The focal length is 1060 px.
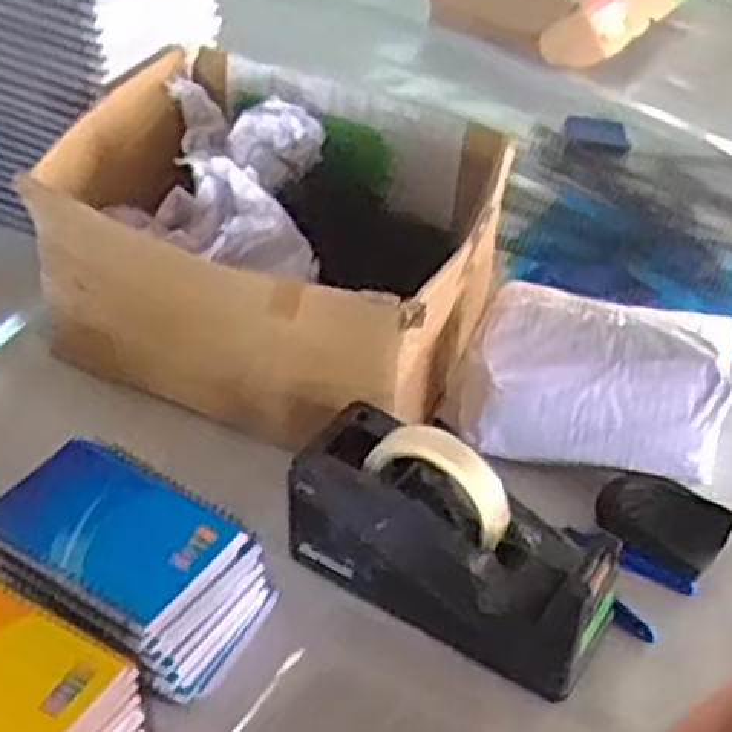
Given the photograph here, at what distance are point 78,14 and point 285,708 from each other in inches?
19.59

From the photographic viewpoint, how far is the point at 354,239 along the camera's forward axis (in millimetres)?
870

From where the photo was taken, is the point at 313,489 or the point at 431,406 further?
the point at 431,406

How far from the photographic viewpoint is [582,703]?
0.620 meters

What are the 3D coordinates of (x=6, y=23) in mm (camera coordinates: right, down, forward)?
(-261, -250, 805)

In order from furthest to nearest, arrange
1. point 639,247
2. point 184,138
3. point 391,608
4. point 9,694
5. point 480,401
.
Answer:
point 639,247 > point 184,138 > point 480,401 > point 391,608 > point 9,694

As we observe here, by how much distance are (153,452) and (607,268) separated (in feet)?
1.340

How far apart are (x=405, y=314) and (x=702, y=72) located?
0.690 meters

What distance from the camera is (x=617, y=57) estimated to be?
115.3 centimetres

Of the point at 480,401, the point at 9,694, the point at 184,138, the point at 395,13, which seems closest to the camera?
the point at 9,694

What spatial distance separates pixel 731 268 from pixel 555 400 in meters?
0.297

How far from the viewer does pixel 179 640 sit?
0.594m

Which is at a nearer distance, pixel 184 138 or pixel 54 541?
pixel 54 541

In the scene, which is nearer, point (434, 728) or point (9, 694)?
point (9, 694)

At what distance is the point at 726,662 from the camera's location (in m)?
0.646

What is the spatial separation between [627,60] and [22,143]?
0.644 meters

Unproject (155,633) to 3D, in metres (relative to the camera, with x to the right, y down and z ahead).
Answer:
(-0.112, 0.143, 0.573)

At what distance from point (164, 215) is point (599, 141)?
1.610ft

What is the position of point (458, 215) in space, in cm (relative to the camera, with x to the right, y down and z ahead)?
(7.2, -11.7, 82.2)

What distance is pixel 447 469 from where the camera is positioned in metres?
0.601

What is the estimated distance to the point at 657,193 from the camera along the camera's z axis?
99.4 cm

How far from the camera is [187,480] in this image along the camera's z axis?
0.825 m

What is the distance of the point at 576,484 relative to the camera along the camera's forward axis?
74.4 centimetres
